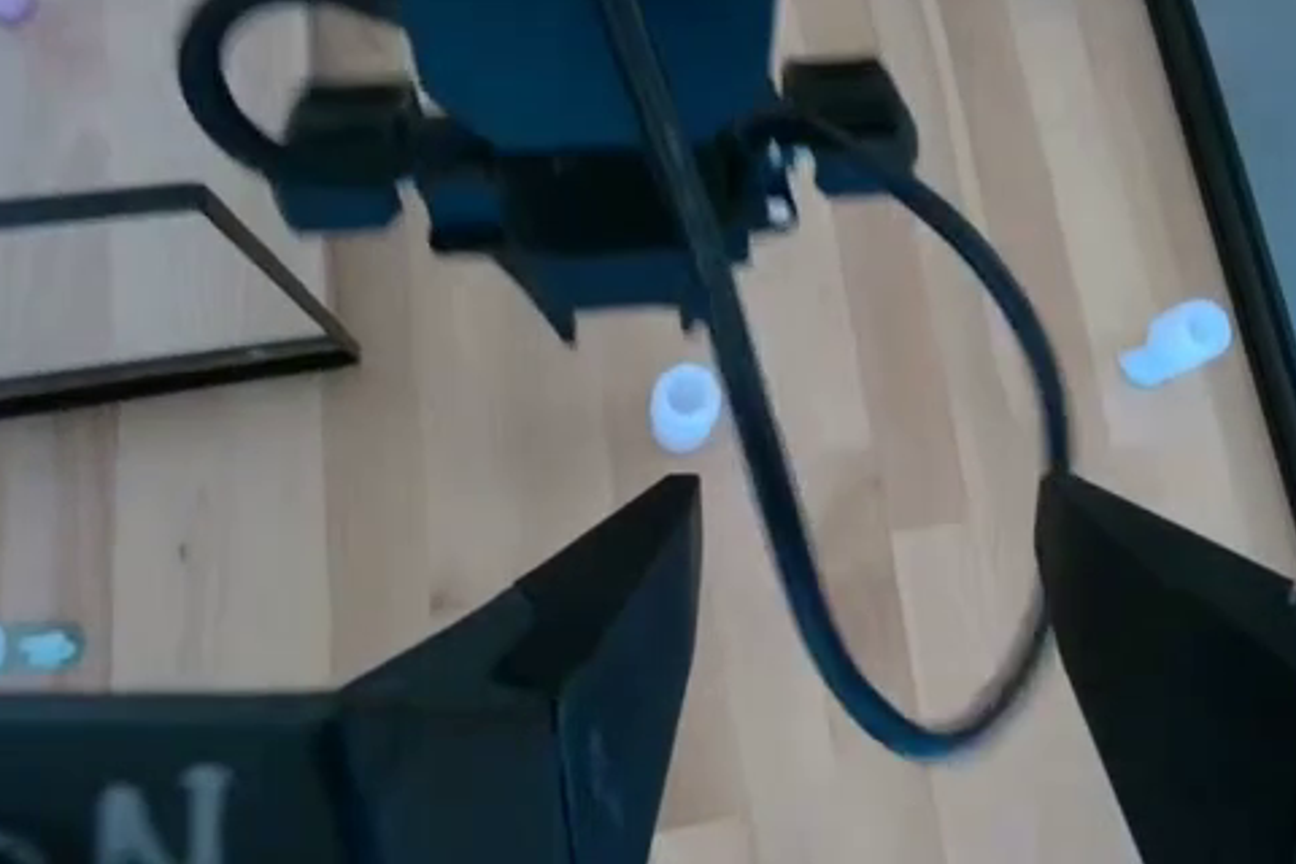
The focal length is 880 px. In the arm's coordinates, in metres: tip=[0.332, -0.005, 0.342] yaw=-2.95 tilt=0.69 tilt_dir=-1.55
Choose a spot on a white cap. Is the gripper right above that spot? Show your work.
White cap: at (687, 392)
Spot straight below the gripper: (697, 628)
Offset right in the picture ≈ -0.010 m
Offset up in the picture ≈ 0.111 m
Picture right, in the arm's axes = (cos(yaw), sin(yaw)) = (cos(-2.95), sin(-2.95)) = (-0.982, -0.190)
Picture up, in the arm's axes = (-sin(yaw), cos(yaw)) = (0.190, -0.982)
Move = offset right × picture right + offset up × picture up = -0.010 × (-0.982, -0.190) + 0.111 × (0.190, -0.982) = (0.031, -0.107) m
New position = tip + move = (0.332, -0.005) + (0.031, -0.107) = (0.363, -0.112) m
Length of the move = √(0.031² + (-0.107)²) = 0.111 m
Lined up (within 0.02 m)? 0.111 ≥ 0.02, so no
